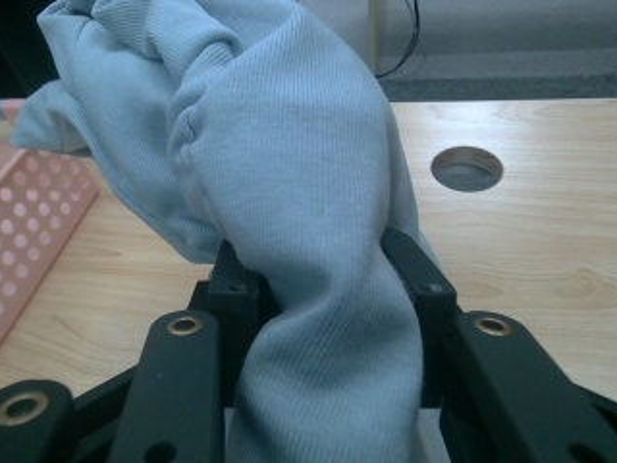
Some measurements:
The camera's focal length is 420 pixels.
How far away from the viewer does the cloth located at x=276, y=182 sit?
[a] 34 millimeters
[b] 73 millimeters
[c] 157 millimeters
b
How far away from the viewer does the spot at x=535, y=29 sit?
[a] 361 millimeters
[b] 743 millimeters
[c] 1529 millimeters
c
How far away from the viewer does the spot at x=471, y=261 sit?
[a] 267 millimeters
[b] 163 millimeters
a
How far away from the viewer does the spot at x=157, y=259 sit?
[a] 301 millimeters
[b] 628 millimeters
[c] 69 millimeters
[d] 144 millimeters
a
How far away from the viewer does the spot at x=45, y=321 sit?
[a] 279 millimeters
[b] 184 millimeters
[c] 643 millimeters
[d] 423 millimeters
a
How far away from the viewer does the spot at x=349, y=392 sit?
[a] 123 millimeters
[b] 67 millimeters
b
